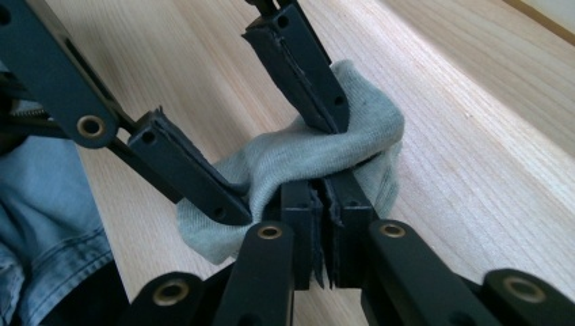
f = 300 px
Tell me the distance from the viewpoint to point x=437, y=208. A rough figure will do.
Its depth is about 11 cm.
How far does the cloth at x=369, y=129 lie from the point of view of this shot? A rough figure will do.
It's about 8 cm away.
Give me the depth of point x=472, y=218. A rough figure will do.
Close to 11 cm.
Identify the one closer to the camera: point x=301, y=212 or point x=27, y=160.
The closer one is point x=301, y=212.
